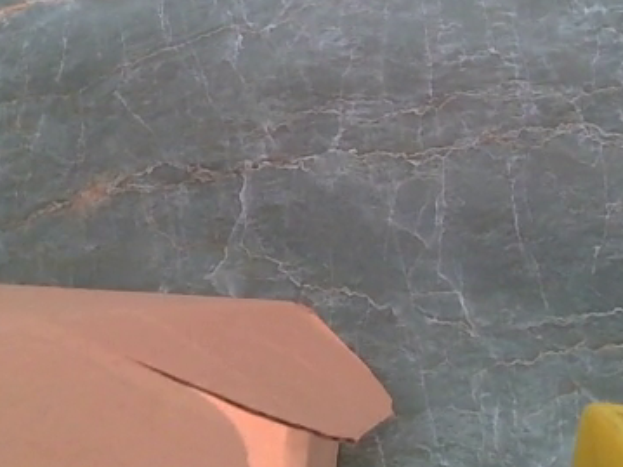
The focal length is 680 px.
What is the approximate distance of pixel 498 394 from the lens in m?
0.20

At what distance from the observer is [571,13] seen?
9.12 inches

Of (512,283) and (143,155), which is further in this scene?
(143,155)

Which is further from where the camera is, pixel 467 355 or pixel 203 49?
pixel 203 49

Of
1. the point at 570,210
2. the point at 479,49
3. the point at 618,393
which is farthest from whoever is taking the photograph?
the point at 479,49

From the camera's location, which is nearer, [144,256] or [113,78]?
[144,256]

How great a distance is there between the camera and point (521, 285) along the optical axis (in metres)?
0.21

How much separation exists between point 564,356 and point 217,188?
0.13 metres

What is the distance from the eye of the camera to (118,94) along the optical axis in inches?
10.80

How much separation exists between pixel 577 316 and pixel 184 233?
134 millimetres

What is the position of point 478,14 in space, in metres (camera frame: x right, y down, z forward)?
(0.061, -0.081, 0.242)

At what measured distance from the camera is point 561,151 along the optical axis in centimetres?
21.6

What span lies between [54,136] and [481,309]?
0.593 feet

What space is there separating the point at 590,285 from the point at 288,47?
0.461ft

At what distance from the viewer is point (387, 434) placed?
203 millimetres

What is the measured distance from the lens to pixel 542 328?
0.20 m

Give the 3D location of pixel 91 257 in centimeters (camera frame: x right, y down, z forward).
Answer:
(-8.0, 0.8, 25.2)

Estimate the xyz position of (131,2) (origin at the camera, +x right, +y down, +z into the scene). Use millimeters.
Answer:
(-78, -100, 290)

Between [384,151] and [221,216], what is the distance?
0.203ft

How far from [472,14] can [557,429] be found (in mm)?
145

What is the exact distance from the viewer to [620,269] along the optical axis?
0.654 ft

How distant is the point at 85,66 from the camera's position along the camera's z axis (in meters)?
0.28

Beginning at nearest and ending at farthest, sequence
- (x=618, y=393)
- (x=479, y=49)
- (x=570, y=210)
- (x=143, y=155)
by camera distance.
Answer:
1. (x=618, y=393)
2. (x=570, y=210)
3. (x=479, y=49)
4. (x=143, y=155)
